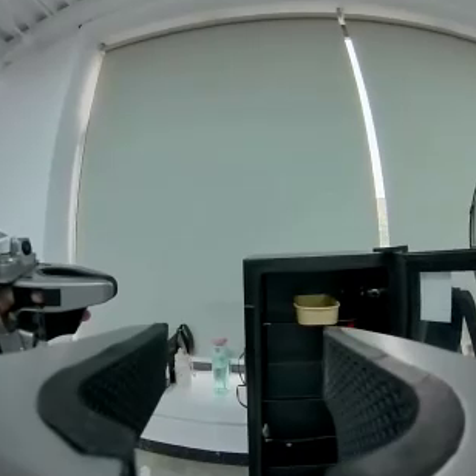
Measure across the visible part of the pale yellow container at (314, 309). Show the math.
Physical size ≈ 11.0 cm
Edges: (295, 309), (339, 309)
Size in pixels = 339 - 295 = 44 px
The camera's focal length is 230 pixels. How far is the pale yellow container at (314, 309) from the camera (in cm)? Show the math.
Distance from the camera = focal length × physical size / size in pixels = 230 × 11.0 / 44 = 57.5 cm
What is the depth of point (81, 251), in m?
1.26
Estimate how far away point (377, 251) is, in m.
0.54
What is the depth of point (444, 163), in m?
1.08
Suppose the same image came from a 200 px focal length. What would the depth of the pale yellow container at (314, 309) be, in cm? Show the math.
Distance from the camera = focal length × physical size / size in pixels = 200 × 11.0 / 44 = 50.0 cm
